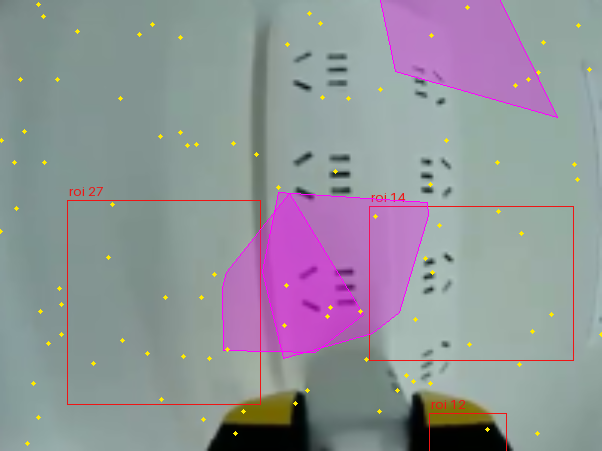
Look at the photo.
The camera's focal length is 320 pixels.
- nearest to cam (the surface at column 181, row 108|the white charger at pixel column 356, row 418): The white charger at pixel column 356, row 418.
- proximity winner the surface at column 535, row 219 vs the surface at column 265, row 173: The surface at column 265, row 173.
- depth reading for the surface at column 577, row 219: 19.1cm.
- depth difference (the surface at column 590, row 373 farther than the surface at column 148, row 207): 7.7cm.
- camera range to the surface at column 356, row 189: 12.3cm.
